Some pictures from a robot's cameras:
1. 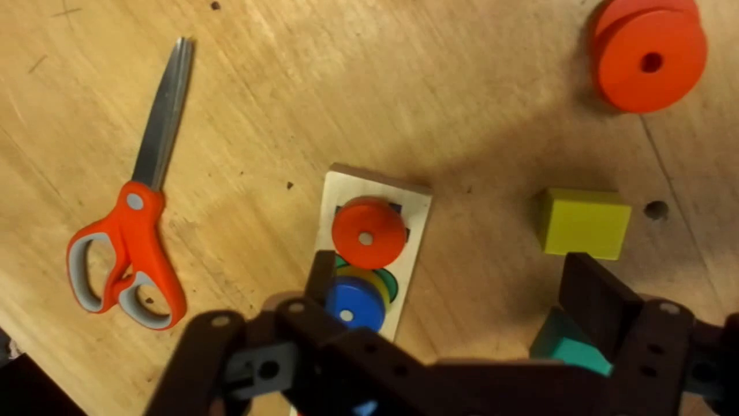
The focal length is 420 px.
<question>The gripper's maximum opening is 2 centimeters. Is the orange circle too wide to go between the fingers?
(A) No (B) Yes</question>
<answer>(B)</answer>
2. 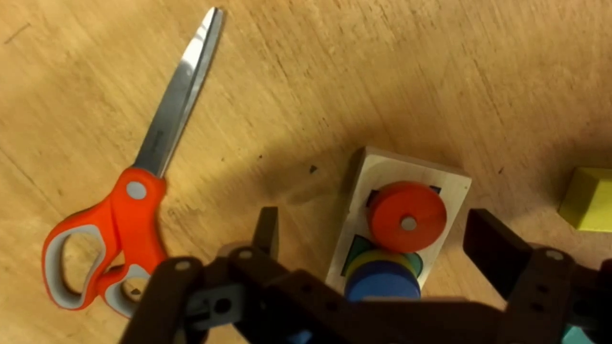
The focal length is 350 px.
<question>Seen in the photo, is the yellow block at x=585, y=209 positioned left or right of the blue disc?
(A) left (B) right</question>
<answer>(B)</answer>
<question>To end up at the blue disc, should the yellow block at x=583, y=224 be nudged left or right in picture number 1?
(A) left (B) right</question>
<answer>(A)</answer>
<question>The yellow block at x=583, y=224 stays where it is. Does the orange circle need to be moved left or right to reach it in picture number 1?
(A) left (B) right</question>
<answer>(B)</answer>
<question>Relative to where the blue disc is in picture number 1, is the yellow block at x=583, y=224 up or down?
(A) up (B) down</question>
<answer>(A)</answer>
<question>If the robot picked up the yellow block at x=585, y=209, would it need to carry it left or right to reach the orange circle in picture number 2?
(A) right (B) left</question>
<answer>(B)</answer>
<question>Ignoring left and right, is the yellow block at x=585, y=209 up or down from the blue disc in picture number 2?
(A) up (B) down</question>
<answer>(A)</answer>
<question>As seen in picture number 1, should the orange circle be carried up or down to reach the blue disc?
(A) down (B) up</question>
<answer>(A)</answer>
